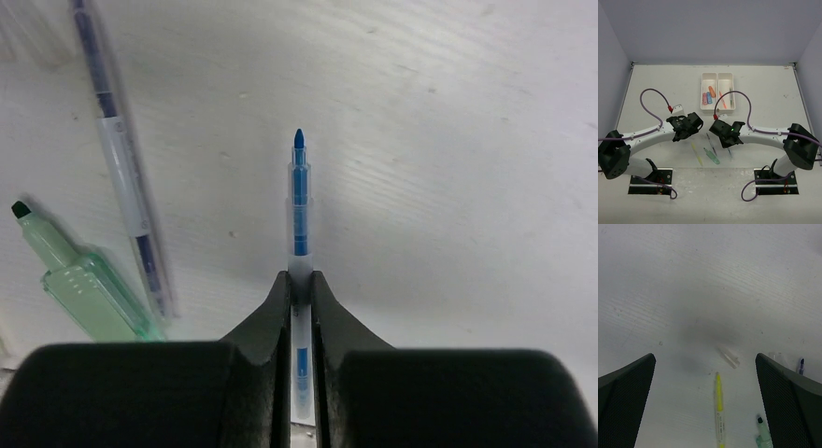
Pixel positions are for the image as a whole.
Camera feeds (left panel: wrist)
1. I need to know which is nearer the camera, the surface at (421, 54) or the surface at (219, 246). Answer in a sentence.
Of the surface at (219, 246) and the surface at (421, 54), the one nearer the lens is the surface at (421, 54).
2. Tell me the distance from the viewpoint to the surface at (287, 224). Answer in a sentence.
In camera coordinates, the surface at (287, 224) has a depth of 16.1 centimeters.
3. what's the gap in depth from the surface at (261, 86) to the surface at (241, 254)
Answer in a sentence.
Subtracting the depth of the surface at (261, 86) from that of the surface at (241, 254) gives 3.1 centimeters.
4. Looking at this photo, what's the depth of the surface at (353, 219)? Answer in a sentence.
In this image, the depth of the surface at (353, 219) is roughly 16.3 centimeters.
5. How far back from the lens is the surface at (437, 111)? Answer in a sentence.
By my estimate, the surface at (437, 111) is 14.4 centimeters from the camera.
6. The surface at (241, 254) and the surface at (261, 86): distance? Answer in a sentence.
Taking depth into account, the surface at (241, 254) and the surface at (261, 86) are 7.3 centimeters apart.
